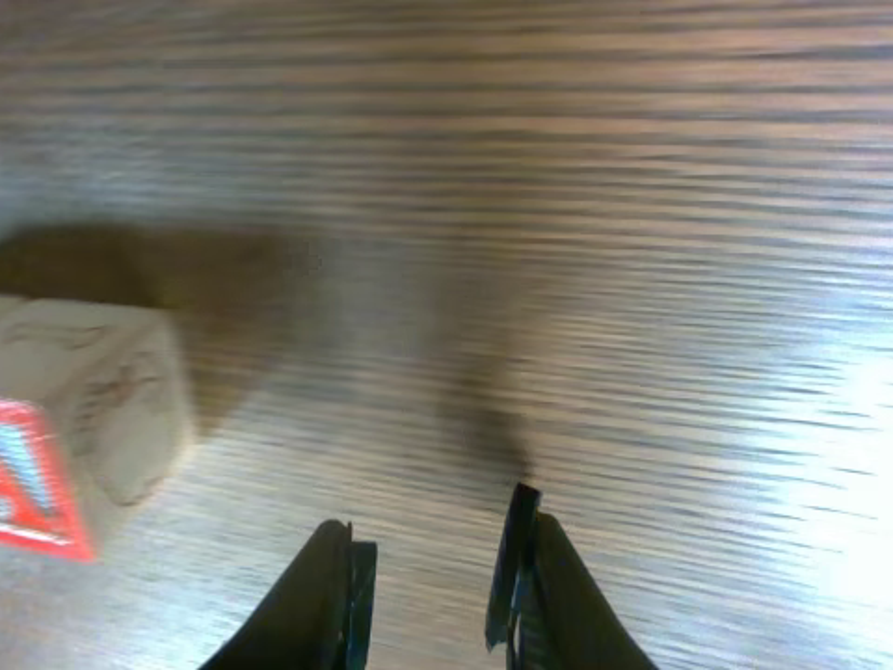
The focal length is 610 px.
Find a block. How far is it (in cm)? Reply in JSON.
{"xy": [39, 410], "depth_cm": 8.2}
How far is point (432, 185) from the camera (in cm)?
8.2
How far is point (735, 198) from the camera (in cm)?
7.3
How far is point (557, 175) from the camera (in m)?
0.077
